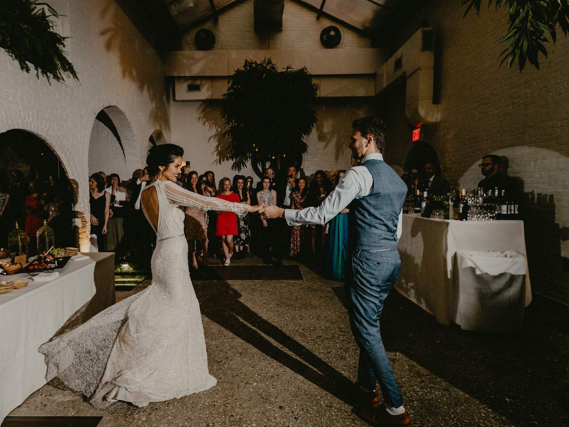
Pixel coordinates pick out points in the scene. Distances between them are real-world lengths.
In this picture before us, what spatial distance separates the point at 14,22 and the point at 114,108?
2.75 meters

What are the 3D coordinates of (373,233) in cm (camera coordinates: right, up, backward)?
(51, -11, -201)

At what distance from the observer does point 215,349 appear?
2.90 meters

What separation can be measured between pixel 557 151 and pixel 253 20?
7736mm

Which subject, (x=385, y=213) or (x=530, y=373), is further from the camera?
(x=530, y=373)

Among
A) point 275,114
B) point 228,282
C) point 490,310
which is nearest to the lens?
point 490,310

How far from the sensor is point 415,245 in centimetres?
402

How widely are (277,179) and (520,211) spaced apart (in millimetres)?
5029

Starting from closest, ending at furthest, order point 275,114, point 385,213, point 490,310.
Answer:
point 385,213 → point 490,310 → point 275,114

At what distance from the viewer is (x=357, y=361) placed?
9.01 feet

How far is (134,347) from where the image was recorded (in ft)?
7.02

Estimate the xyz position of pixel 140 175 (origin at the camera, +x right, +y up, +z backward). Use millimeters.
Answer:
(-2835, 751, -6404)

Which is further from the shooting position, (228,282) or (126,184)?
(126,184)

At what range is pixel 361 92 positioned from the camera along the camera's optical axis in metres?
8.94

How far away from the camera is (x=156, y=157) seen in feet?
7.64

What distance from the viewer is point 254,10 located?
8.21 metres

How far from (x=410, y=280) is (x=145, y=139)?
5.94 meters

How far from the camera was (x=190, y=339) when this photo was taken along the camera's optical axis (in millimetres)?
2242

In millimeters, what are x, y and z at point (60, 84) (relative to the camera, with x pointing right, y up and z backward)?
(-2776, 1595, -3963)

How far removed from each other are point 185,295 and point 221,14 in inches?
352

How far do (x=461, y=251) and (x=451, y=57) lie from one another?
4474 millimetres

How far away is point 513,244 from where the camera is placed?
337 centimetres

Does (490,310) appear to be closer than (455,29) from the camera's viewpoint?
Yes
